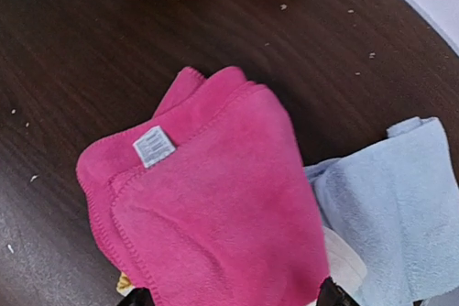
[request] In a 1x2 grid whose cells are indexed by increasing x, which cell contains the towel located at x=387, y=197, column 0 or column 1?
[reply] column 1
[request] Which vertical edge of the picture, right or left, is furthest from the towel located at x=387, y=197?
[reply] left
